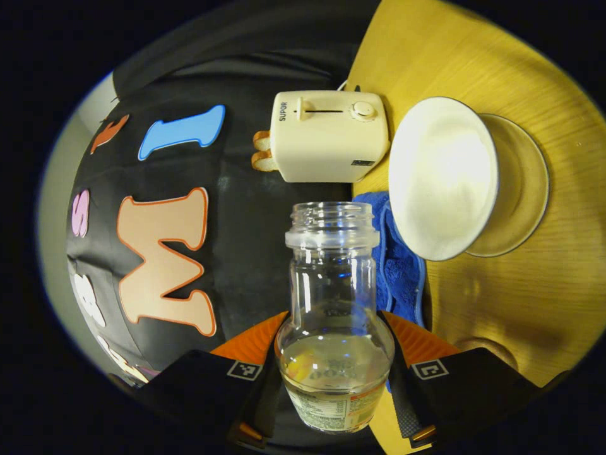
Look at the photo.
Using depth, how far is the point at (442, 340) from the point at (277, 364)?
My estimate is 86 mm.
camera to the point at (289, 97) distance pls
It's about 225 mm away.
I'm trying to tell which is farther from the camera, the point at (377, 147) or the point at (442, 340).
The more distant is the point at (377, 147).
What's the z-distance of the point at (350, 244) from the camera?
I'd estimate 80 mm.
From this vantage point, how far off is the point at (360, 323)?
Around 81 mm.
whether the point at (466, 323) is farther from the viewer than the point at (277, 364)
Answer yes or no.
Yes.
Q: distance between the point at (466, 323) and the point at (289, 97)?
Estimated: 362 mm.
